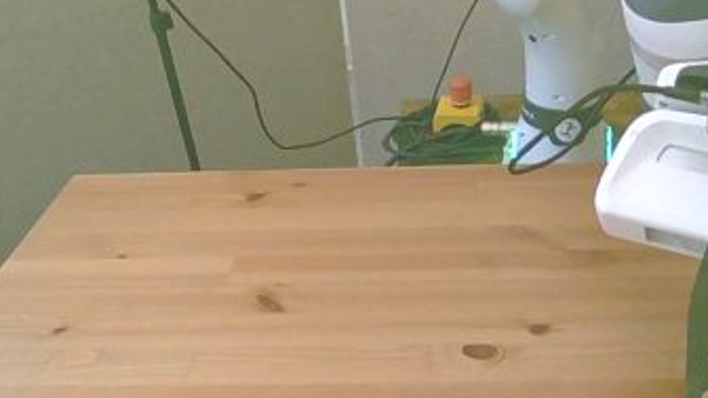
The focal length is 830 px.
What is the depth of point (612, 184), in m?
0.498
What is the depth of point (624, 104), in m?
0.635
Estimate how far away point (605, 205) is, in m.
0.496
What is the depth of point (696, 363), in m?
0.447
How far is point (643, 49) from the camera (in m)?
0.556
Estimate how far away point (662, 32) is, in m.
0.526
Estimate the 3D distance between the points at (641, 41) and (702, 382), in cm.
23.3
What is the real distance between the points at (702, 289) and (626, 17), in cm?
19.7
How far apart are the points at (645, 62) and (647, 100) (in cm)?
4.4
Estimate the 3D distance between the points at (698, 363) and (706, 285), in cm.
4.5
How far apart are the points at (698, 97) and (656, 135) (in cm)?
3.3
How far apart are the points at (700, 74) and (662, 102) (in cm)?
2.7
